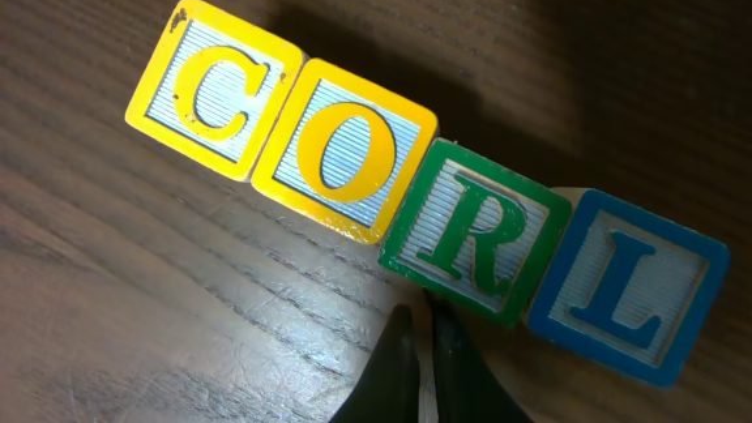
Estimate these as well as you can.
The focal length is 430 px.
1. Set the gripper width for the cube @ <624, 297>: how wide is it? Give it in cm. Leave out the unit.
2.9
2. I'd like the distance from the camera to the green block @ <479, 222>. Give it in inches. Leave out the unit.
3.2
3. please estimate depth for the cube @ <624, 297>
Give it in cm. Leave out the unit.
7.9
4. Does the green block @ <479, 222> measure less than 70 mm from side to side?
Yep
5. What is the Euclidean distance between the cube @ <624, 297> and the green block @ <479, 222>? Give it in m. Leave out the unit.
0.030
